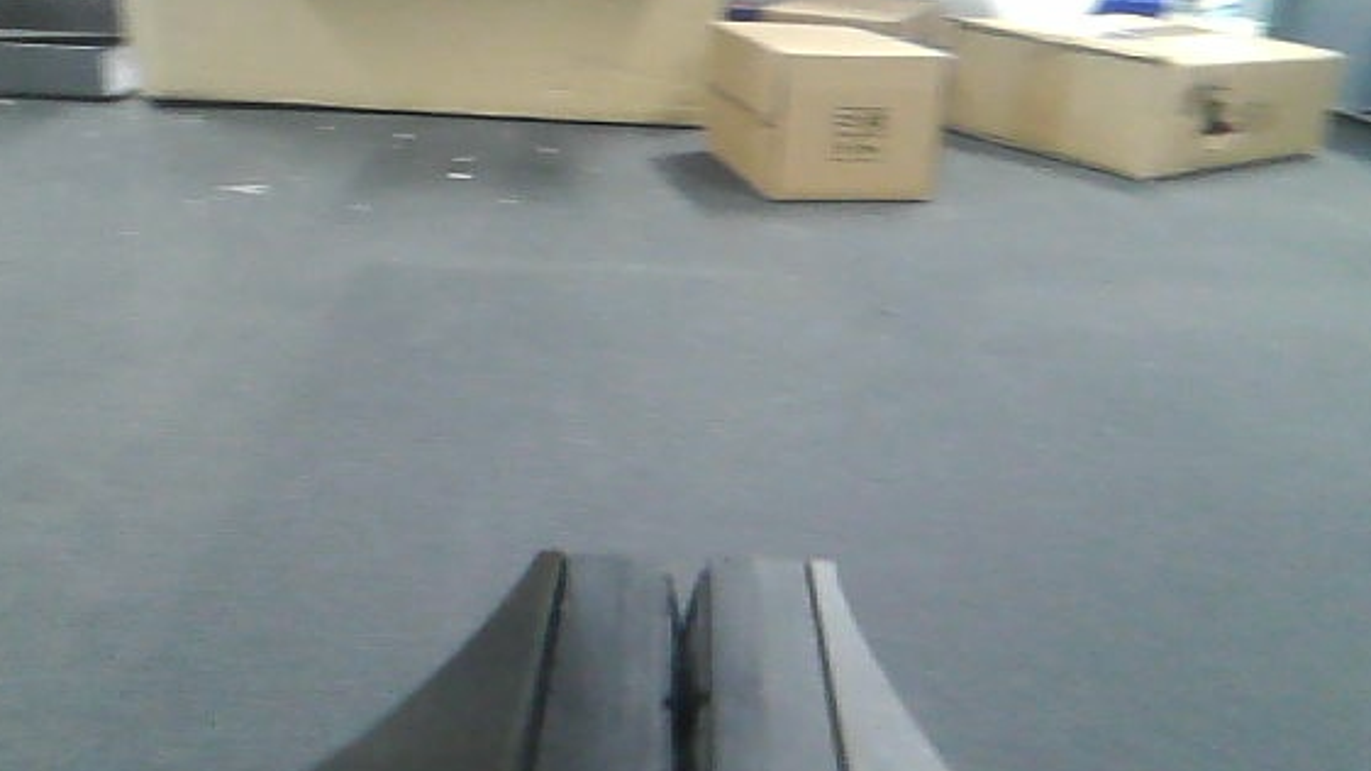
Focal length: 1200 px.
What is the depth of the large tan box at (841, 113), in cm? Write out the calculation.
Actual span ≈ 16.0 cm
Endpoints: (708, 108), (935, 118)
Span in the image = √((935 - 708)² + (118 - 108)²) = 227 px
Depth = focal length × actual span / span in the image = 1200 × 16.0 / 227 = 84.6 cm
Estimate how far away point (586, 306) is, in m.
0.59
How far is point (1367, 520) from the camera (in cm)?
43.6
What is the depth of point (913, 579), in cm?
38.1
